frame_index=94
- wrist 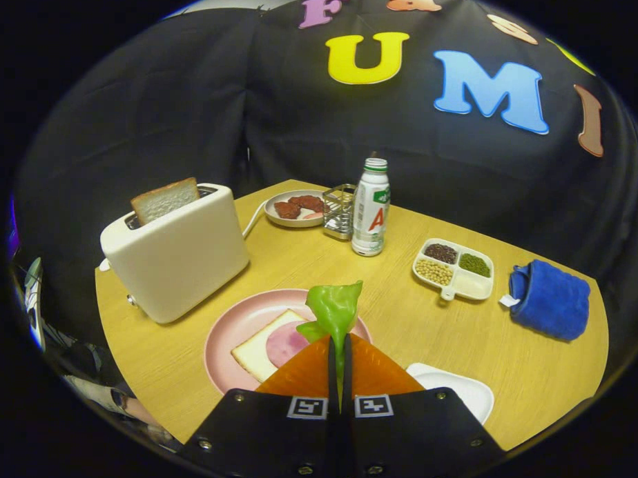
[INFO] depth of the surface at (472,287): 32 cm
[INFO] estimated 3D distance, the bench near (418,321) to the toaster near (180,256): 36 cm
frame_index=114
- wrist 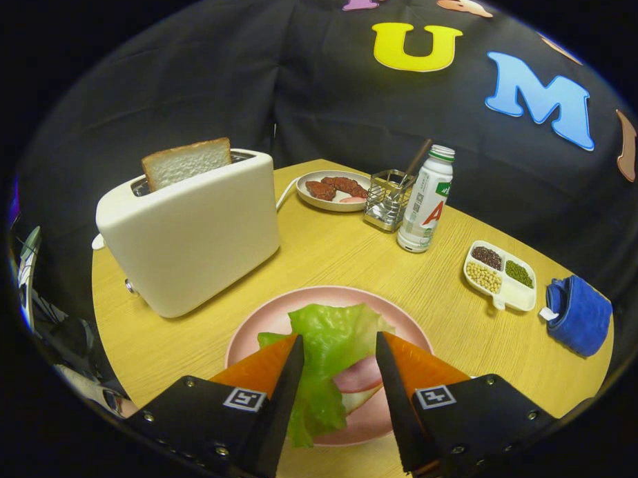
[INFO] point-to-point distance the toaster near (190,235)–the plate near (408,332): 27 cm
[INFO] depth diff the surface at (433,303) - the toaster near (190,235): 7 cm
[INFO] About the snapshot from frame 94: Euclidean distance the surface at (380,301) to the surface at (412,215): 37 cm
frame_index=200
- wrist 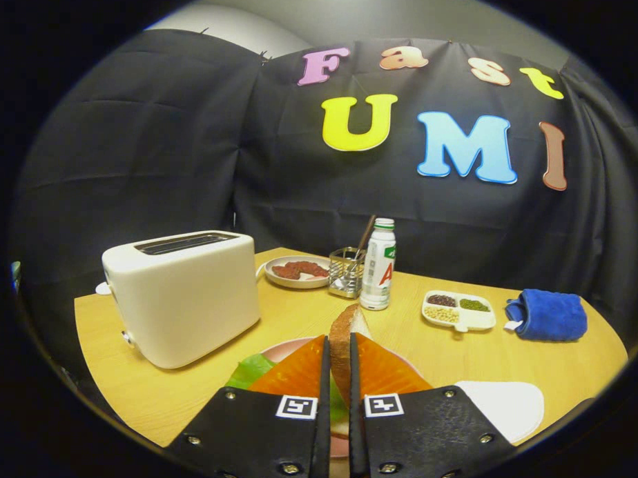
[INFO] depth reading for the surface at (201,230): 105 cm
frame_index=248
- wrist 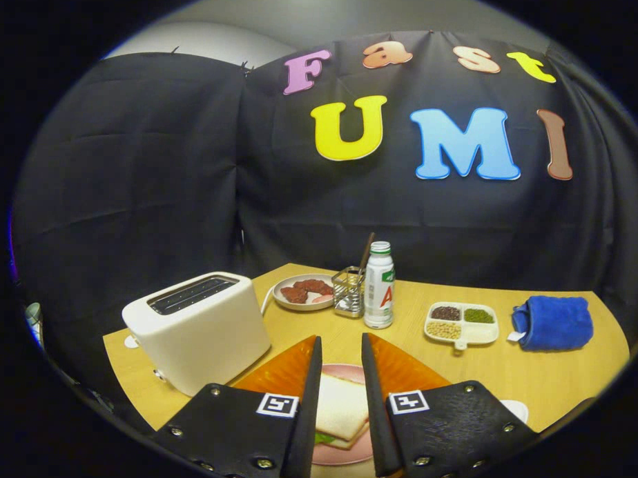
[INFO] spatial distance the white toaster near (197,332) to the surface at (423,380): 28 cm
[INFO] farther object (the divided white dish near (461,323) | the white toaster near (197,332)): The divided white dish
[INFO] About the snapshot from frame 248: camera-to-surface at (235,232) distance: 123 cm
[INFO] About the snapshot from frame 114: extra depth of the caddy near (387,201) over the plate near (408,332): 19 cm
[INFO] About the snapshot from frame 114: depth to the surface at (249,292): 30 cm
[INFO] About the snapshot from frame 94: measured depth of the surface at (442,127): 53 cm
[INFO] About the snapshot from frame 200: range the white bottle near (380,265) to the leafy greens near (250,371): 31 cm
